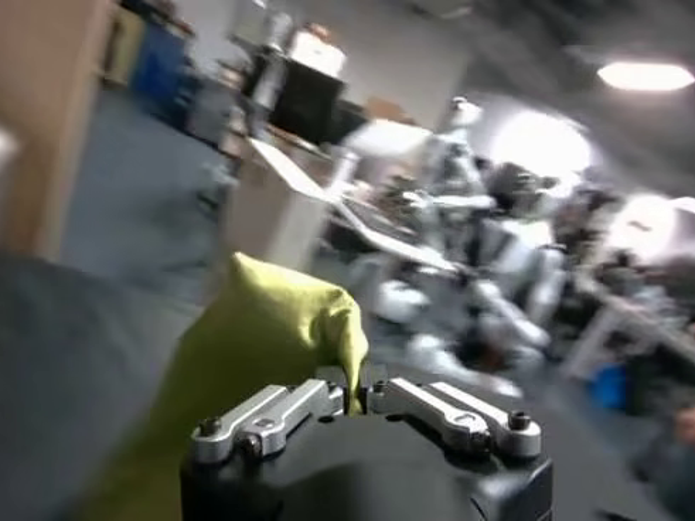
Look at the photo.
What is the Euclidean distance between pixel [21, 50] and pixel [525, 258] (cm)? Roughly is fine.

202 centimeters

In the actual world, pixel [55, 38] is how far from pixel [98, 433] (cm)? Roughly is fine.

98 centimeters

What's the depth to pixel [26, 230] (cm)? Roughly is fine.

108 centimeters

